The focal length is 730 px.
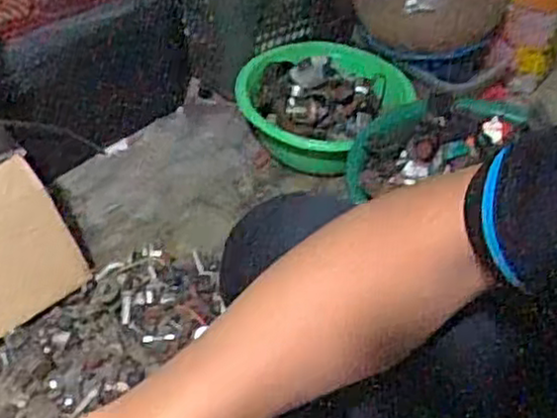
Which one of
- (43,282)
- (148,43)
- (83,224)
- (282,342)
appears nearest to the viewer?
(282,342)

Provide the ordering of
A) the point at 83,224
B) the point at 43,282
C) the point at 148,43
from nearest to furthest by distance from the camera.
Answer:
the point at 43,282 → the point at 83,224 → the point at 148,43

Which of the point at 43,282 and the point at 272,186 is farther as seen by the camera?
the point at 272,186

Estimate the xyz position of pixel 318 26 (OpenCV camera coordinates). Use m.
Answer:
(0.066, -0.303, 1.207)

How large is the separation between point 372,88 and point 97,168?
1.432 ft

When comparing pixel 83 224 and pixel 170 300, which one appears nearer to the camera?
pixel 170 300

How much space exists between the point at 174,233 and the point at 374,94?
0.373m

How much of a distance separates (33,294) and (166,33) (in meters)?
0.458

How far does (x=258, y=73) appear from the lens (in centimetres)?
106.0

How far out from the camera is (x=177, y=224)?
41.56 inches

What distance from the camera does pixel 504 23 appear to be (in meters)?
1.142

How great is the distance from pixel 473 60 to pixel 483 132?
24.7cm

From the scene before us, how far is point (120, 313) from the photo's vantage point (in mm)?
917

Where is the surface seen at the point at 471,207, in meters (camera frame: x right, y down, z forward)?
(0.101, -0.001, 0.382)

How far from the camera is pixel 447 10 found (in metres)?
1.169

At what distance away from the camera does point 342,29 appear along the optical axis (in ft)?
4.082

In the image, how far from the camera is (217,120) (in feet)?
3.803

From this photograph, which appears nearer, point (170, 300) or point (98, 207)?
point (170, 300)

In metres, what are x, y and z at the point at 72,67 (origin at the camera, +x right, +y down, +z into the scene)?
(-0.316, -0.216, 1.109)

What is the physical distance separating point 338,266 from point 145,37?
2.733ft

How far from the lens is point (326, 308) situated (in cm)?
36.0

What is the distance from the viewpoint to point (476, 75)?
1.169m

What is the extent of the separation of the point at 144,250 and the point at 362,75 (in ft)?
1.459
